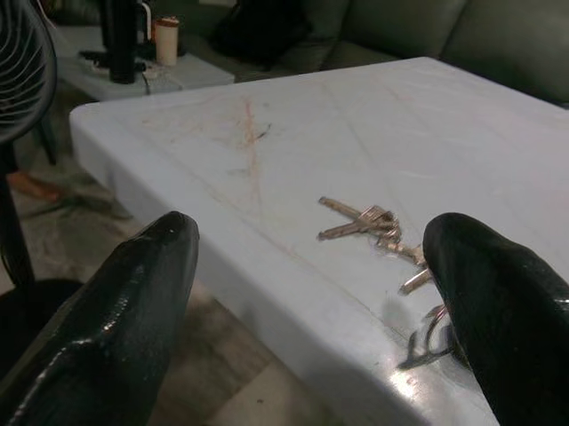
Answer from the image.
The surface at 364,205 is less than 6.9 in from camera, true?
no
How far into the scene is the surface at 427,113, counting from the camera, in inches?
Approximately 19.2 in.
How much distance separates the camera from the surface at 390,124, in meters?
0.415 m from the camera.
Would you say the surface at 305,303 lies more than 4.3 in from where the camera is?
yes
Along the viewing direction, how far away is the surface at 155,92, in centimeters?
I'd estimate 108.7 cm.
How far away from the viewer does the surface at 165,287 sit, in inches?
It's 3.0 in away.
